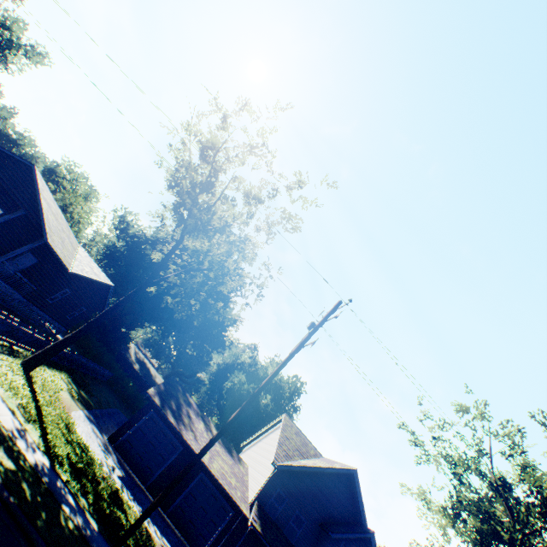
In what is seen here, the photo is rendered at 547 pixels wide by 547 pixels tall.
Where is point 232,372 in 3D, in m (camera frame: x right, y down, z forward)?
(-9.15, 21.78, 60.34)

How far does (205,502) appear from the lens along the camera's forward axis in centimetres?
1856

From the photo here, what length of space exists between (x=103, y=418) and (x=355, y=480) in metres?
20.5

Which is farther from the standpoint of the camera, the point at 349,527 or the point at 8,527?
the point at 349,527

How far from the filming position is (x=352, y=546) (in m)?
19.3

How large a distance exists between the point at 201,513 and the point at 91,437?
9075 mm

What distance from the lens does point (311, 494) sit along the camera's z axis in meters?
20.8

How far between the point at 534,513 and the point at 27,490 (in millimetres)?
22791

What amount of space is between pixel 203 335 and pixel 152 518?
3679cm

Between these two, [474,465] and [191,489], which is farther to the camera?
[191,489]

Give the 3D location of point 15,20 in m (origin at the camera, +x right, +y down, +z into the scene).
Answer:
(-60.09, -58.90, 63.78)

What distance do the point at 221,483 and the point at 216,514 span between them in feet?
7.89

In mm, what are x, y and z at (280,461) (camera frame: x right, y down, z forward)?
(565, 14587, 21266)

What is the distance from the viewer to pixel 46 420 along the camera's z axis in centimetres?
1202

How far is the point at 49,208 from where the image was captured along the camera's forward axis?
1934 cm

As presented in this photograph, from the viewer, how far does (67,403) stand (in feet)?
53.6

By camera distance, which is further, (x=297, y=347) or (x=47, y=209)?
(x=47, y=209)

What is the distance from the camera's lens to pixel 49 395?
1462 centimetres

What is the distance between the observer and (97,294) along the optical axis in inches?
1081

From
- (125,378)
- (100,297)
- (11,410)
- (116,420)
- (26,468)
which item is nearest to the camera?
(26,468)

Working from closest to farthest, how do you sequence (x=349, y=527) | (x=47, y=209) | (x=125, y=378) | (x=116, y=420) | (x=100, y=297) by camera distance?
(x=47, y=209) → (x=349, y=527) → (x=116, y=420) → (x=100, y=297) → (x=125, y=378)

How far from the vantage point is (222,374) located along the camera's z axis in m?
58.4

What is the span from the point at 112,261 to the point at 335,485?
1674 inches
